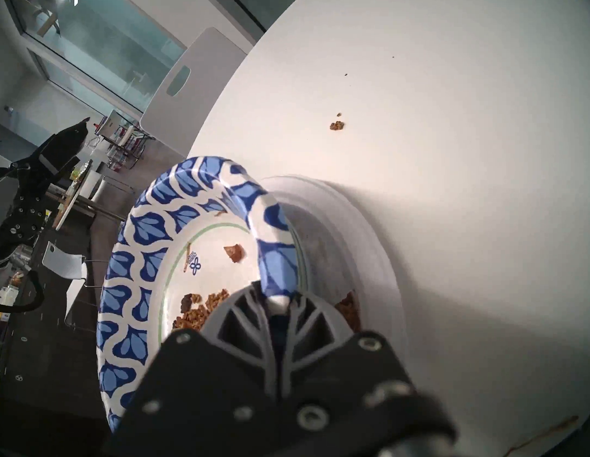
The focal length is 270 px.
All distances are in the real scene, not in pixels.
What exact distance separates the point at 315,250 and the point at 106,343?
16.0 centimetres

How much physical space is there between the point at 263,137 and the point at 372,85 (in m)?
0.135

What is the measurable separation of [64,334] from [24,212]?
261.3cm

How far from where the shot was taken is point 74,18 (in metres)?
1.634

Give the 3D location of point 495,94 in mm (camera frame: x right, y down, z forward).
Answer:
(125, -81, 144)

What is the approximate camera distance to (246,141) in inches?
12.82

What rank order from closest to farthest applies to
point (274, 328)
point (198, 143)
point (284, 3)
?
point (274, 328) < point (198, 143) < point (284, 3)

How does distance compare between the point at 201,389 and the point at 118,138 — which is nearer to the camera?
the point at 201,389

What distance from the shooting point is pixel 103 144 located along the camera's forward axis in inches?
160.64

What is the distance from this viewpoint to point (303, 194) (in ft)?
0.611

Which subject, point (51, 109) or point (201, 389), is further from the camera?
point (51, 109)

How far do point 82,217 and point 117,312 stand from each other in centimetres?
566.0

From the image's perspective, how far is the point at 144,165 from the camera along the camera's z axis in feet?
13.236

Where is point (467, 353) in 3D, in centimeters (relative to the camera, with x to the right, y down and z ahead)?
(7.5, 5.5, 10.9)

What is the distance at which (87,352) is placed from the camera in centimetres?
196.9

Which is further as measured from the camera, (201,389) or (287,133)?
(287,133)

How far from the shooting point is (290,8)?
18.30 inches

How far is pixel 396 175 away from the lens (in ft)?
0.556

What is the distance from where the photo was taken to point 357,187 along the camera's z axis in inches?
7.28

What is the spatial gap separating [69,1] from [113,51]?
0.698 metres

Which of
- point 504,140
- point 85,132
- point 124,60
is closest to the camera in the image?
point 504,140

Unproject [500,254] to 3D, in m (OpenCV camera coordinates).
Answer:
(0.095, 0.013, 0.116)

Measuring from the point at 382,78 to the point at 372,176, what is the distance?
101mm
